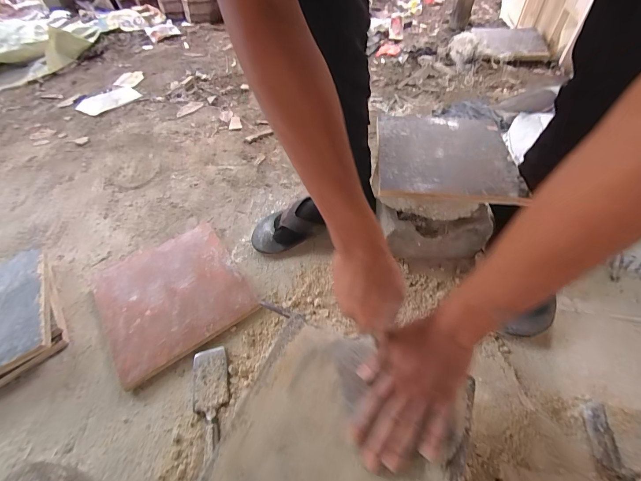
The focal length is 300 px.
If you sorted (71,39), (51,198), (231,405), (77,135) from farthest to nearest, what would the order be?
(71,39) → (77,135) → (51,198) → (231,405)

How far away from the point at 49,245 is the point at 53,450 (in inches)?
17.23

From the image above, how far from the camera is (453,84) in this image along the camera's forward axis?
1064mm

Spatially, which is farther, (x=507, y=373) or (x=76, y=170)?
(x=76, y=170)

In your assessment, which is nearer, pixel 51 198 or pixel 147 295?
pixel 147 295

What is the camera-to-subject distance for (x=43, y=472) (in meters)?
0.35

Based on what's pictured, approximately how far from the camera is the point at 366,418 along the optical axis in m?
0.34

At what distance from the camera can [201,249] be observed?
2.077 ft

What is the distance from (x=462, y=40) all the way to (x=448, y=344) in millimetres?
1247

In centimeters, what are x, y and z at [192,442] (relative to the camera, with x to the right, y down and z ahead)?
(-18.3, 29.0, 43.4)

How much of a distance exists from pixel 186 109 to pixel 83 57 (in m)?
0.86

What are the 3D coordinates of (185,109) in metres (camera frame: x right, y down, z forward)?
(-0.480, -0.468, 1.078)

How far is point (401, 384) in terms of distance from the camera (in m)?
0.34

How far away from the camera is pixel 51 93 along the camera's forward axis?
1254mm

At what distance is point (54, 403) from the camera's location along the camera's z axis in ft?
1.54

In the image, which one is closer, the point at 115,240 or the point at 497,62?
the point at 115,240

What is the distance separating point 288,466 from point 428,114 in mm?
1006

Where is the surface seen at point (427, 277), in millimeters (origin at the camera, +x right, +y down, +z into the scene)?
(210, 73, 592)

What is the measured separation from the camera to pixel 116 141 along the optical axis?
954mm

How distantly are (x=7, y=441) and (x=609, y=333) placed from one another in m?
0.95

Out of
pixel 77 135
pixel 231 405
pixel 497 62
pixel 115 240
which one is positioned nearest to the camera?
pixel 231 405

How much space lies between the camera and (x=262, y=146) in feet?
2.95

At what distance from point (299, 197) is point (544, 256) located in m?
0.58
